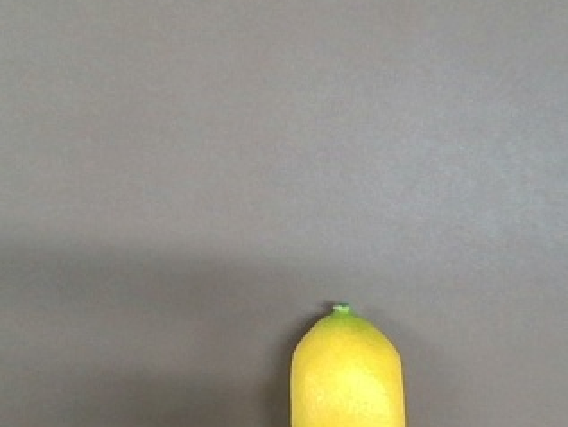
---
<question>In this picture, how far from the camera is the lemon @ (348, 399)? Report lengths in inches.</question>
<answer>12.7 inches.</answer>
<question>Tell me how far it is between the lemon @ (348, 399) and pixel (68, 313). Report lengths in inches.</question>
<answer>6.6 inches.</answer>
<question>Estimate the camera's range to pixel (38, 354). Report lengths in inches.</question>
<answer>15.3 inches.</answer>
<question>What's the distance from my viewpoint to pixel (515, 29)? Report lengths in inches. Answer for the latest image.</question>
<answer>14.6 inches.</answer>
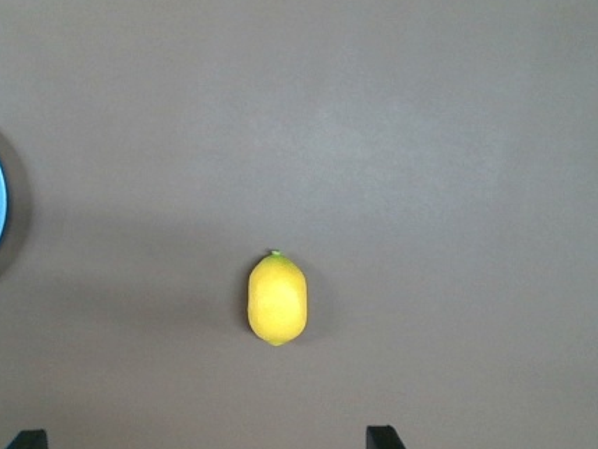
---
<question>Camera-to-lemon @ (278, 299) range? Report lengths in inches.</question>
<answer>20.1 inches.</answer>
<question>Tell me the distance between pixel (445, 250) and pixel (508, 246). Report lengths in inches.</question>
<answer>2.6 inches.</answer>
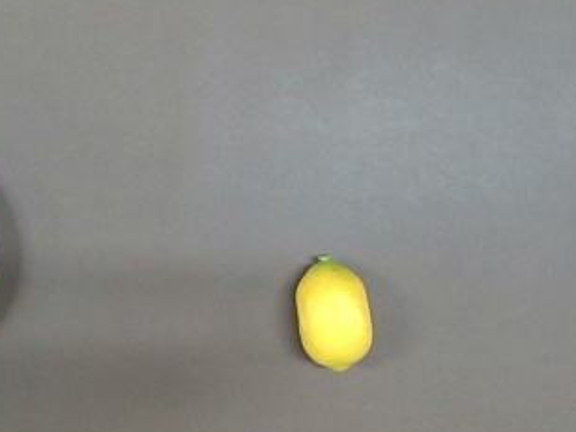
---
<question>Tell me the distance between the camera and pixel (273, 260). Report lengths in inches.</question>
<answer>24.3 inches.</answer>
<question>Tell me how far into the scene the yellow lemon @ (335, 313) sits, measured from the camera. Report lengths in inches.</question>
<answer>22.2 inches.</answer>
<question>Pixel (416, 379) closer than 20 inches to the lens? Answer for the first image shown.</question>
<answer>Yes.</answer>
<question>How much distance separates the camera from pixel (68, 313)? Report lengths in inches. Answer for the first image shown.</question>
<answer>15.2 inches.</answer>
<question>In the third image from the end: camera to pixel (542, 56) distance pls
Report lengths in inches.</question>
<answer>14.5 inches.</answer>
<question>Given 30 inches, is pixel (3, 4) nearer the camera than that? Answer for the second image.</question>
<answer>Yes.</answer>
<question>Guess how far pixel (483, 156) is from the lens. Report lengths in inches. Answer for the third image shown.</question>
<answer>24.2 inches.</answer>
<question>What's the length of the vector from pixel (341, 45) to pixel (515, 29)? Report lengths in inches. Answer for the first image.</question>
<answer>3.6 inches.</answer>
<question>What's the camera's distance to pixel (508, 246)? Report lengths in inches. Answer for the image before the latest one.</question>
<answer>22.8 inches.</answer>
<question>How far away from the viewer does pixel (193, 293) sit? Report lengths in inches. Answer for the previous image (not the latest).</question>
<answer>21.9 inches.</answer>
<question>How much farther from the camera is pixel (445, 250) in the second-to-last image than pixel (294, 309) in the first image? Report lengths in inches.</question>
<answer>7.7 inches.</answer>
